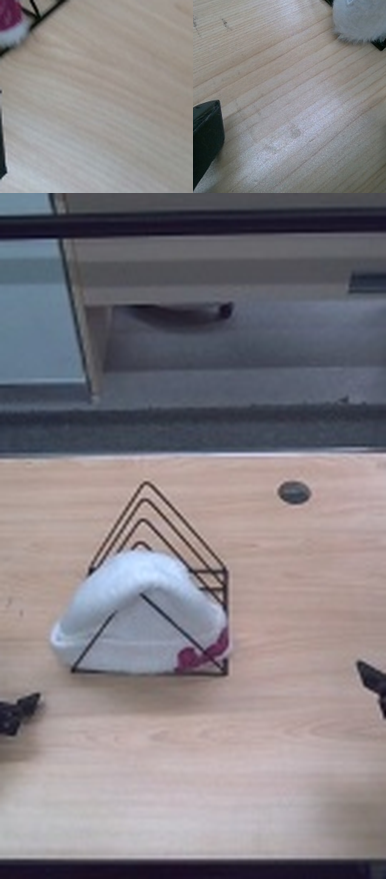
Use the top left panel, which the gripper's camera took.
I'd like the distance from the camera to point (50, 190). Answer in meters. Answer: approximately 0.245 m
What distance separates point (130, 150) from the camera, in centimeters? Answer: approximately 26.1 cm
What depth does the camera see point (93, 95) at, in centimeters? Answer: approximately 28.5 cm
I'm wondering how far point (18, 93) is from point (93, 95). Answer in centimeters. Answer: approximately 5.6 cm
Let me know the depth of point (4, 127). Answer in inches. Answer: approximately 10.6 in
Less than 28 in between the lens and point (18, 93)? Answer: yes
